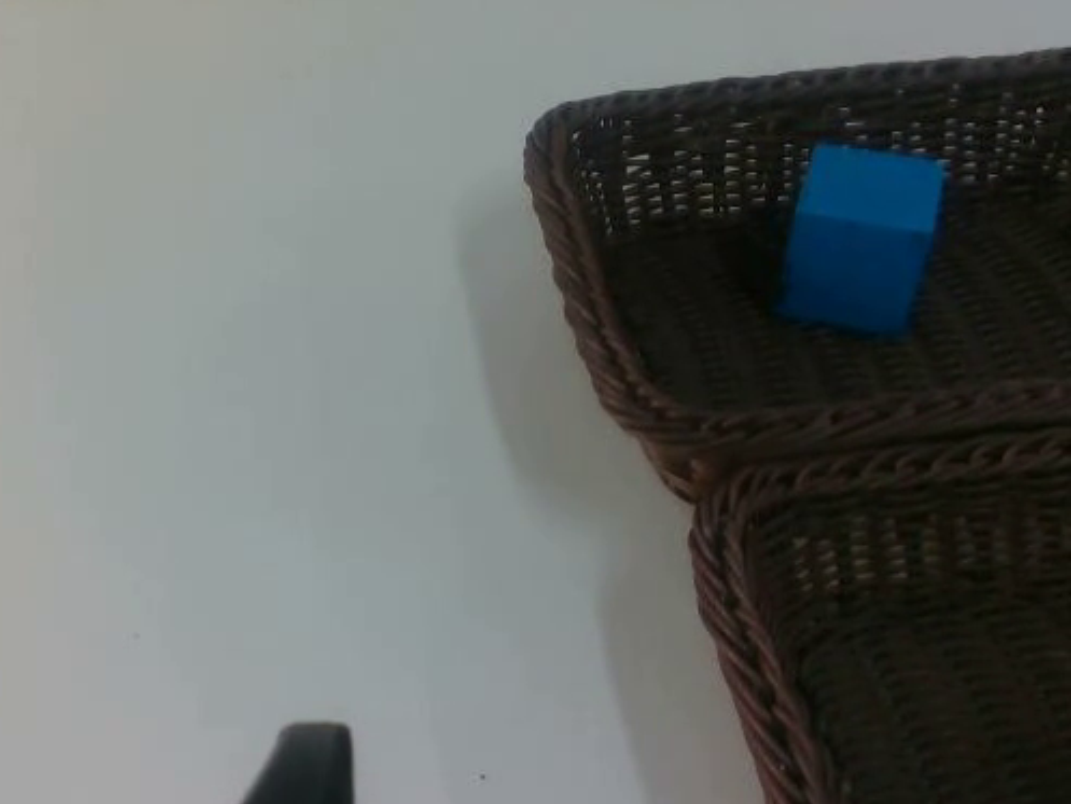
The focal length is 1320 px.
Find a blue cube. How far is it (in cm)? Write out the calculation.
Location: (858, 238)
Opposite edges: (846, 327), (877, 151)
Size in pixels = sqrt((877 - 846)^2 + (327 - 151)^2) = 179 px
Physical size ≈ 6.8 cm
Distance = focal length * physical size / size in pixels = 1320 * 6.8 / 179 = 50.1 cm
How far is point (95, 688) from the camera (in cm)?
45.0
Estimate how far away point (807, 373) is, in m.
0.51
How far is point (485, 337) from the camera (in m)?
0.55
